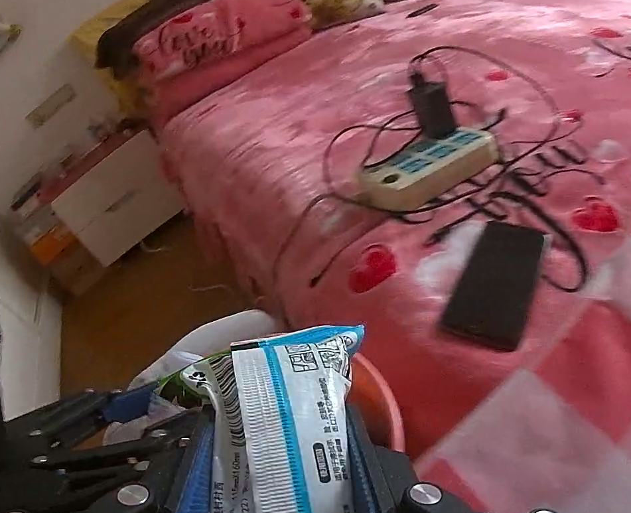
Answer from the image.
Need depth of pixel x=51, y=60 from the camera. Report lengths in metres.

1.445 m.

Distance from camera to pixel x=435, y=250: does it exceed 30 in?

Nope.

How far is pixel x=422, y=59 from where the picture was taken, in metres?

0.810 m.

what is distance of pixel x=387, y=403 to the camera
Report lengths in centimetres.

24.5 cm.

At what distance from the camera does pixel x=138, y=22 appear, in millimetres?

1211 mm.

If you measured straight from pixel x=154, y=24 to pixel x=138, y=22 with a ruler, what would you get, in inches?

2.8 in.

